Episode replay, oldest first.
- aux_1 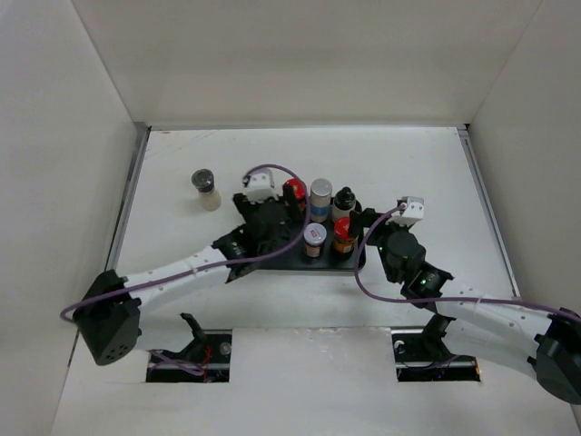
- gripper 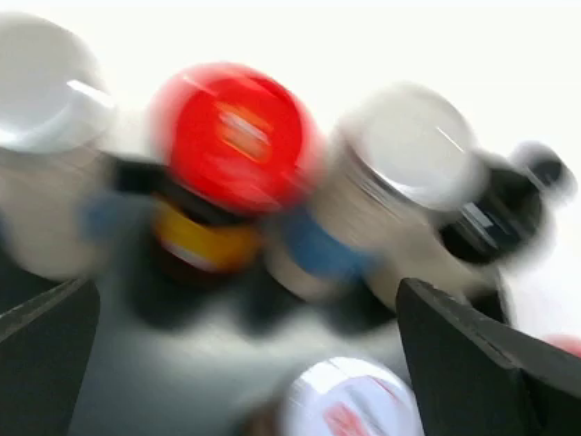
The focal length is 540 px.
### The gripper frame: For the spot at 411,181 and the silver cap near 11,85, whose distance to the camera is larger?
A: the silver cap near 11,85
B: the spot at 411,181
B

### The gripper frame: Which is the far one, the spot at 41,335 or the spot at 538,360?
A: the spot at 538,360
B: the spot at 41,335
B

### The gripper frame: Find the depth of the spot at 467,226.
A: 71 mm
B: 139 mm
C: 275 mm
C

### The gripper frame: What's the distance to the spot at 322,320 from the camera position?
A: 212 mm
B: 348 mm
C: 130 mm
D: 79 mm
B

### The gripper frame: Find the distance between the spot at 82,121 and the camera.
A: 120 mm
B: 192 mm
B

